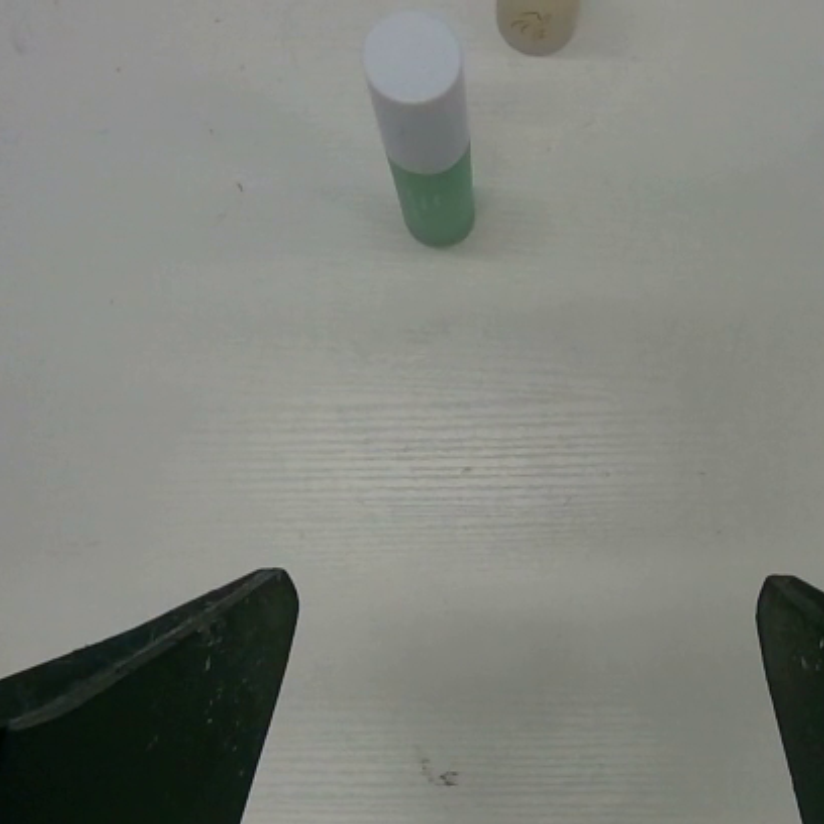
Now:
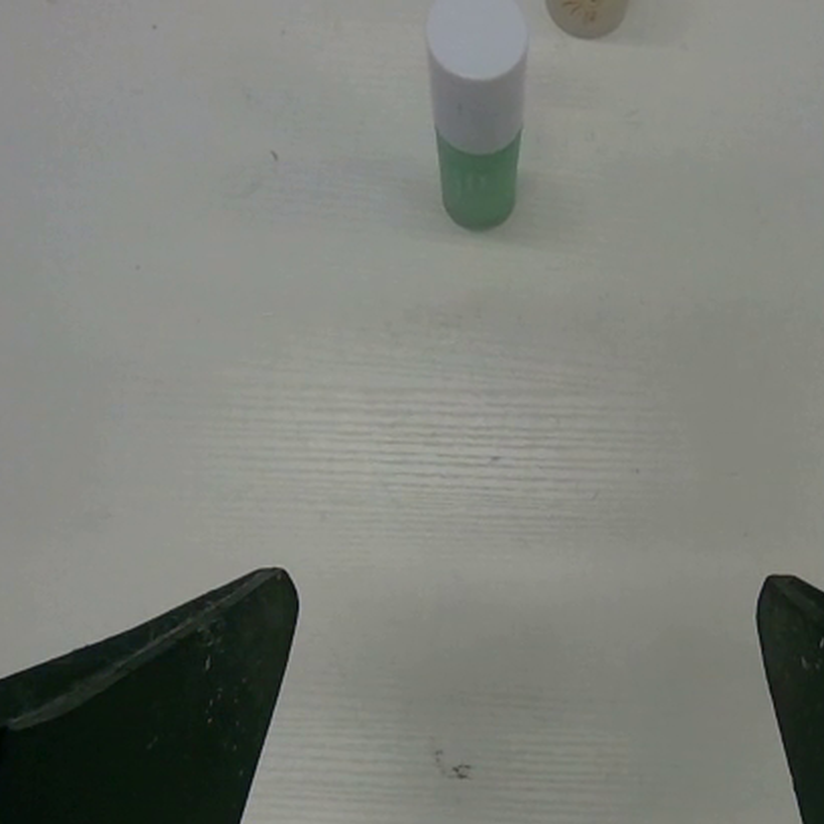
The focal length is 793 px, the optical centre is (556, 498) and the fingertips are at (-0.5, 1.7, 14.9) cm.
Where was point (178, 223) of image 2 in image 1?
[148, 255]
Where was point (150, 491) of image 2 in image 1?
[130, 518]
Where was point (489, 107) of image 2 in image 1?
[431, 129]
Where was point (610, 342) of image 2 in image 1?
[576, 349]
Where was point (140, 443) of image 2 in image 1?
[119, 472]
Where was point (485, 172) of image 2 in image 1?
[438, 191]
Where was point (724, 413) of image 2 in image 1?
[692, 413]
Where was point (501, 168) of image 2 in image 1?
[454, 186]
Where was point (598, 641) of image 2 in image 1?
[579, 645]
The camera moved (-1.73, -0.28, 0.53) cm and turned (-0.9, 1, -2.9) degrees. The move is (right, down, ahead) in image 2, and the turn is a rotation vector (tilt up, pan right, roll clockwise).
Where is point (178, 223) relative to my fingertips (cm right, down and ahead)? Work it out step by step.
In image 1: (148, 255)
Lens distortion: small
Without the rotation = (148, 255) rotated by (0.9, -1, 2.9) degrees = (142, 218)
Parallax in x = 142 - 178 = -36 px
Pixels from centre = 142 - 556 = -414 px
Depth = (focal length * move right - pixels from centre * move ahead) / parallax = (793 * (-1.73) - (-414) * 0.53) / (-36) = (-1371.89 - (-219.42)) / (-36) = -1152.47 / (-36) = 32.0 cm
Right of the camera: about -15.4 cm
Down from the camera: about -11.2 cm
From the fingertips = (right, down, depth) - fingertips = (-15.4, -11.2, 32.0) - (-0.5, 1.7, 14.9) = (-14.9, -12.9, 17.1) cm
Between the fingers? no
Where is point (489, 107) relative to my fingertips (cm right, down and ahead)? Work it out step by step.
In image 1: (431, 129)
Lens distortion: small
Without the rotation = (431, 129) rotated by (0.9, -1, 2.9) degrees = (435, 106)
Parallax in x = 435 - 489 = -54 px
Pixels from centre = 435 - 556 = -121 px
Depth = (focal length * move right - pixels from centre * move ahead) / parallax = (793 * (-1.73) - (-121) * 0.53) / (-54) = (-1371.89 - (-64.13)) / (-54) = -1307.76 / (-54) = 24.2 cm
Right of the camera = (x - centre x) * depth / focal length = (489 - 556) * 24.2 / 793 = -2.0 cm
Down from the camera = (y - centre y) * depth / focal length = (107 - 498) * 24.2 / 793 = -11.9 cm
From the fingertips = (right, down, depth) - fingertips = (-2.0, -11.9, 24.2) - (-0.5, 1.7, 14.9) = (-1.5, -13.6, 9.3) cm
Between the fingers? no
